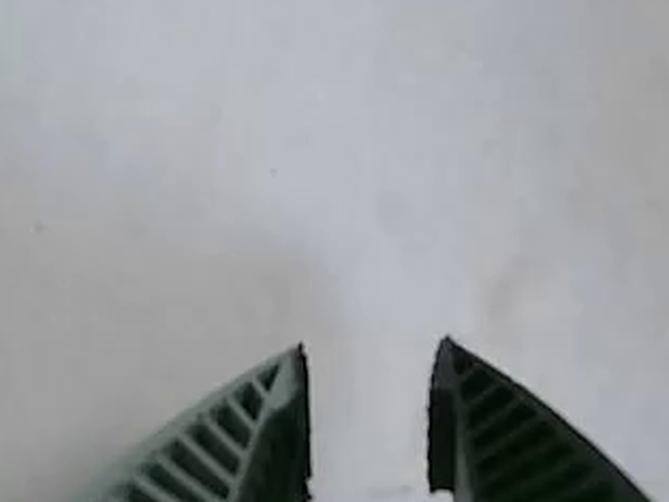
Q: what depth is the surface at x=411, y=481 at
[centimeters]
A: Around 16.1 centimeters
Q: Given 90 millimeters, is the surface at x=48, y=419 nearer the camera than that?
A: No
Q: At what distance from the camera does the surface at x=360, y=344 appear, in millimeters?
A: Around 161 millimeters
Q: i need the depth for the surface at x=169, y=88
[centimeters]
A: Around 16.2 centimeters
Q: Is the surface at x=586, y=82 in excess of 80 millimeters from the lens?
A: Yes
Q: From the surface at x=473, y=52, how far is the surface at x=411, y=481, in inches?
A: Around 2.8 inches
